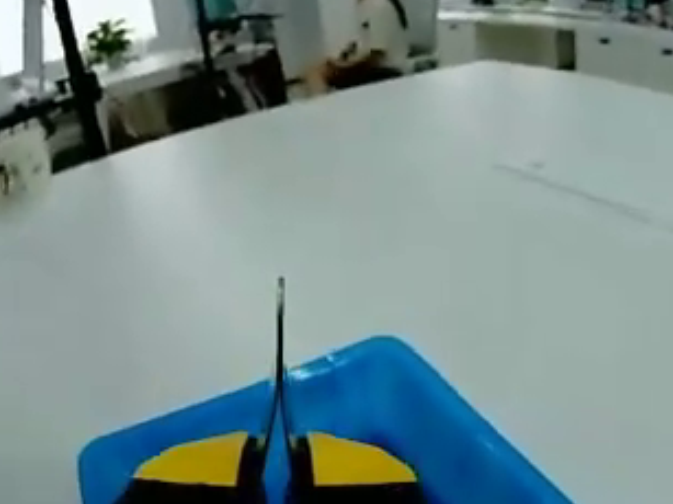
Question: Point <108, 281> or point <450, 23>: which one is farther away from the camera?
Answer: point <450, 23>

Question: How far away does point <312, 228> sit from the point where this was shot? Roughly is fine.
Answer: 370mm

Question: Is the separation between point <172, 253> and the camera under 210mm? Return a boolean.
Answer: false

